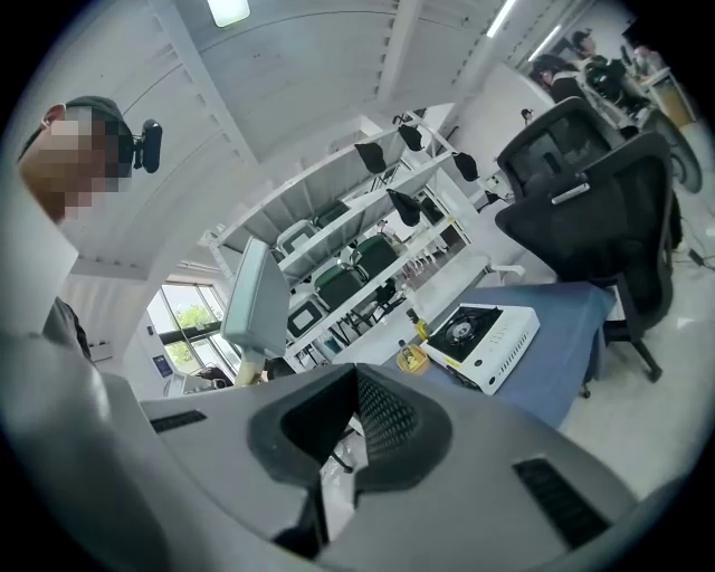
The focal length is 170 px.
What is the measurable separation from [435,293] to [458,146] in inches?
195.21

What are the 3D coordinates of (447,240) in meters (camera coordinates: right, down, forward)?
(2.120, -1.004, 3.696)

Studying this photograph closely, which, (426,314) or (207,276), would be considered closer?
(426,314)

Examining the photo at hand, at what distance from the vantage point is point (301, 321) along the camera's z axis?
1047 millimetres

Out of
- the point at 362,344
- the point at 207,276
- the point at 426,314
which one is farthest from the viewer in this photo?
the point at 207,276

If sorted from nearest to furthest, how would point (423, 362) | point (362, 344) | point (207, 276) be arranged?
point (423, 362)
point (362, 344)
point (207, 276)

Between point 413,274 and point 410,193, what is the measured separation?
239.0 centimetres

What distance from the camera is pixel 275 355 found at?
0.28m

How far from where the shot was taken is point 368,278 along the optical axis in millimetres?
1157

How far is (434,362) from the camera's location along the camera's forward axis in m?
0.59

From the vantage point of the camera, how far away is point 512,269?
76.7 cm

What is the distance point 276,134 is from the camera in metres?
1.38

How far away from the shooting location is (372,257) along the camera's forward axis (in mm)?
1136

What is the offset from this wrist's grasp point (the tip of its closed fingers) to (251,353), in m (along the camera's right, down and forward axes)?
(-0.159, 0.057, 0.120)

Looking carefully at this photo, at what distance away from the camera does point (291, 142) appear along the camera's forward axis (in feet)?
4.89

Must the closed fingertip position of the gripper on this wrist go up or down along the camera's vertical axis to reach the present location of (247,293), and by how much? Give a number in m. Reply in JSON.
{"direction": "up", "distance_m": 0.038}

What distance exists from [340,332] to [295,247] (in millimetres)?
2165

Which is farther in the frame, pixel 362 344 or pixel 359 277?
pixel 362 344

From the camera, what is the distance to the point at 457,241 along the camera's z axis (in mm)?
3637

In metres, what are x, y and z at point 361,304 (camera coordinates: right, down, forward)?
(0.033, 0.238, 1.839)

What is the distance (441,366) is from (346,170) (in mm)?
1513

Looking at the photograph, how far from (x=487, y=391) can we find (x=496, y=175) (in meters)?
5.40

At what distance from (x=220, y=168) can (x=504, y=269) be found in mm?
2614

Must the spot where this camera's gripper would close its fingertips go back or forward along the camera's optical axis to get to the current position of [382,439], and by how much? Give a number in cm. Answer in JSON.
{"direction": "back", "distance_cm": 3.5}

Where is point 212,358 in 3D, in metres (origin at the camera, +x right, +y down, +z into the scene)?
(-4.150, 2.149, 3.693)

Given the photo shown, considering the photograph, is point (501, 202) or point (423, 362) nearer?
point (423, 362)

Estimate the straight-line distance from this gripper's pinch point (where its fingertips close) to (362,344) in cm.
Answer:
128.9
